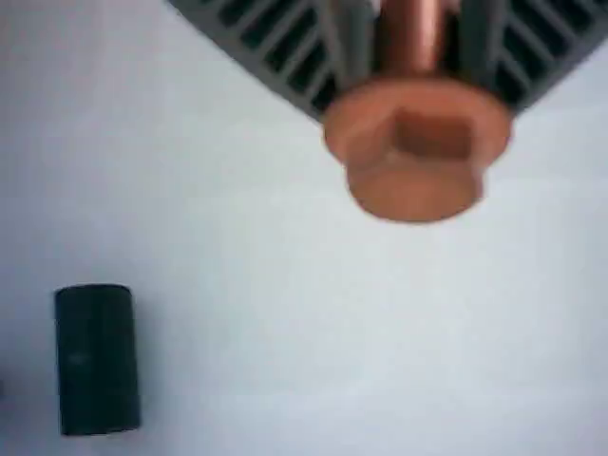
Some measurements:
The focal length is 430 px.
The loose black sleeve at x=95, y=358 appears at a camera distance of 0.22 m.
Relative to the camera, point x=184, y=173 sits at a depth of 0.22 m.
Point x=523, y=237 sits 0.24 m from the camera.
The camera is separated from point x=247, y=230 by 0.23 m.
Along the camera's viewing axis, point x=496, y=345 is 0.25 m out.
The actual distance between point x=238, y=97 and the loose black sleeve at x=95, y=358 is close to 0.15 m.
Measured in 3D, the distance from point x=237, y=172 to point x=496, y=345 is 0.18 m.
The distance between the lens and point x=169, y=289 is 0.24 m.
